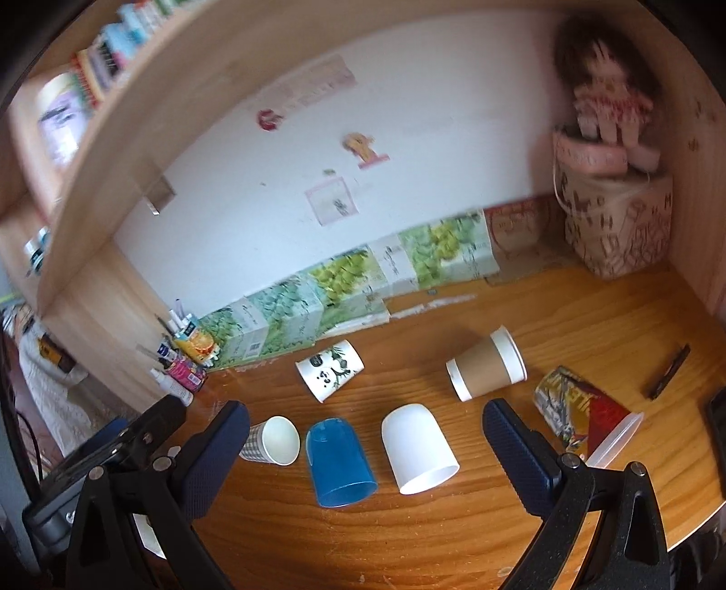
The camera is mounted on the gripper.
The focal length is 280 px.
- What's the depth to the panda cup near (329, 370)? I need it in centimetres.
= 38.9
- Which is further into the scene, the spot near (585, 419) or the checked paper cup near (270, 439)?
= checked paper cup
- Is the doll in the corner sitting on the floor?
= No, the doll is on top of a printed brown container on the desk.
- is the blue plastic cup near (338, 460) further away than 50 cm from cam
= No.
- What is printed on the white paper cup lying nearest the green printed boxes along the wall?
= A panda and green leaves
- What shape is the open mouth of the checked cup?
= Round
